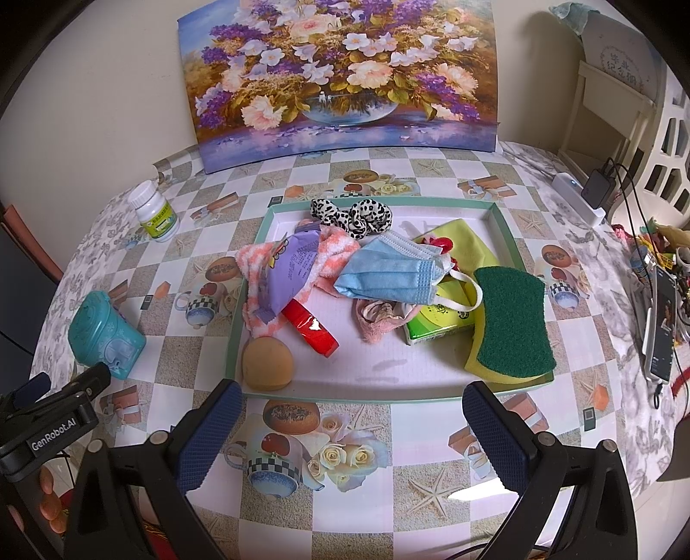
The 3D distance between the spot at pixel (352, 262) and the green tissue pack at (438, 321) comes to 4 inches.
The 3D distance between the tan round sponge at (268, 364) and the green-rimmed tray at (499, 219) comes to 12 inches.
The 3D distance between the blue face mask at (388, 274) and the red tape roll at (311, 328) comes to 3 inches.
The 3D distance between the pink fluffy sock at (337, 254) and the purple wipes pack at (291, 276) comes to 2 inches.
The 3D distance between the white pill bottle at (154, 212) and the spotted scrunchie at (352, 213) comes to 12 inches.
